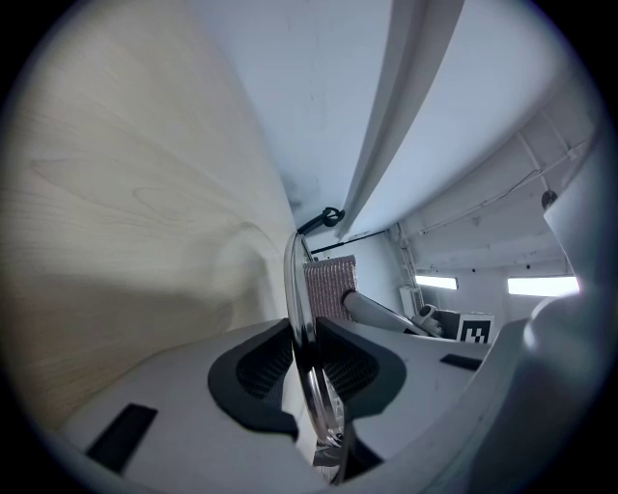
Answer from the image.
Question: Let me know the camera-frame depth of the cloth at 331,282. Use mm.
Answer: Depth: 174 mm.

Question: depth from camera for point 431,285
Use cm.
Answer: Its depth is about 232.2 cm.

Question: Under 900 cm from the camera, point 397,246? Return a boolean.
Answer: true

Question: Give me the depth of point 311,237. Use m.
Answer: Roughly 3.210 m from the viewpoint.

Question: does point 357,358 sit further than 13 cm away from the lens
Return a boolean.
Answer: false

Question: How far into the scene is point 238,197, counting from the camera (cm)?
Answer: Its depth is about 18.8 cm.

